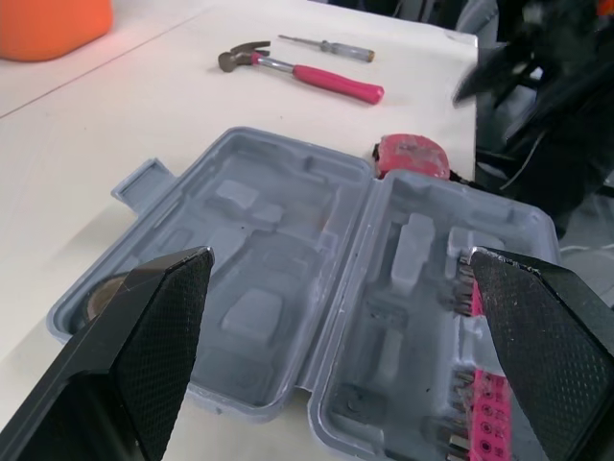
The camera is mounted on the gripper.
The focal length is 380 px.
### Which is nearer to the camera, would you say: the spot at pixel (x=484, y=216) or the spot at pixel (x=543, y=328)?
The spot at pixel (x=543, y=328).

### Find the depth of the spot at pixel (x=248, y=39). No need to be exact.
49 centimetres.

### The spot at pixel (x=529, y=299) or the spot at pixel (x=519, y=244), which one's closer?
The spot at pixel (x=529, y=299).

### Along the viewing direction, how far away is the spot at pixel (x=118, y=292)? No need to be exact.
7 centimetres.

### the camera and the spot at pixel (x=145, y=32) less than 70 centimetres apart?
Yes.

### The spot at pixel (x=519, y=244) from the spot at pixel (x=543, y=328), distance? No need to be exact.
21 centimetres.

